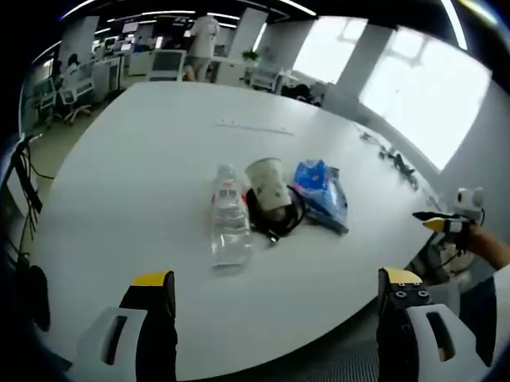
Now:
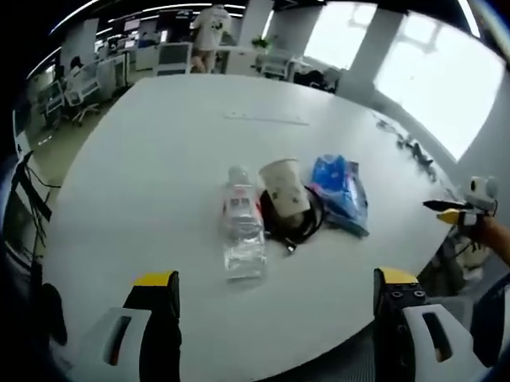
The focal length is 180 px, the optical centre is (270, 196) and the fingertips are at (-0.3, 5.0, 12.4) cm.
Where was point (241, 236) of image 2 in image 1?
[228, 225]
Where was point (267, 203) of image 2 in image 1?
[252, 198]
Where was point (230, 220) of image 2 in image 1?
[218, 211]
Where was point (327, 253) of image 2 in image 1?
[309, 247]
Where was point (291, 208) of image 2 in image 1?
[274, 201]
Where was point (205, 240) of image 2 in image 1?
[192, 231]
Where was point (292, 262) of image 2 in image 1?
[275, 253]
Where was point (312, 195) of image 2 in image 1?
[293, 193]
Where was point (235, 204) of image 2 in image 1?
[223, 194]
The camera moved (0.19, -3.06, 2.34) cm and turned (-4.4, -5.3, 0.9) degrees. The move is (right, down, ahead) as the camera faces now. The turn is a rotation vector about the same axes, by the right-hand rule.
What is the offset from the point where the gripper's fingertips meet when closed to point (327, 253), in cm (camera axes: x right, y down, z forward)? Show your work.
In image 1: (309, 247)
Lens distortion: too large to triangulate
Estimated depth ≈ 27.8 cm
Right of the camera ≈ 9.4 cm
Down from the camera ≈ 9.5 cm
From the fingertips = (right, down, depth) − fingertips = (9.4, 9.5, 27.8) − (-0.3, 5.0, 12.4) = (9.7, 4.5, 15.4) cm
Would the fingertips close on that exact spot? no
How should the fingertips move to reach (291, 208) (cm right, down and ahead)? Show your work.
In image 1: (274, 201)
Lens distortion: small
Corrected for the turn = (274, 201) rotated by (4.4, 5.3, -0.9) degrees = (291, 187)
Shift in y = 187 − 208 = -21 px
Pixels from centre = 187 − 196 = -9 px
Depth = (focal length × move down − pixels from centre × move ahead) / shift = (180 × (-3.06) − (-9) × 2.34) / (-21) = (-550.8 − (-21.06)) / (-21) = -529.74 / (-21) = 25.2 cm
Right of the camera = (x − centre x) × depth / focal length = (291 − 270) × 25.2 / 180 = 2.9 cm
Down from the camera = (y − centre y) × depth / focal length = (208 − 196) × 25.2 / 180 = 1.7 cm
From the fingertips = (right, down, depth) − fingertips = (2.9, 1.7, 25.2) − (-0.3, 5.0, 12.4) = (3.2, -3.3, 12.8) cm
Would the fingertips close on that exact spot? no
